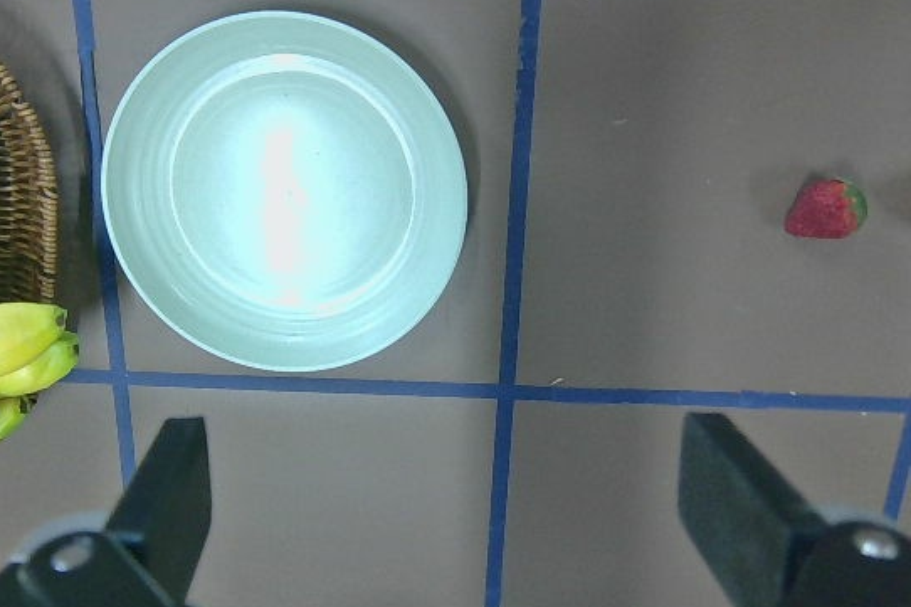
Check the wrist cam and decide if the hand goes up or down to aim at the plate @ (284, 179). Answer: up
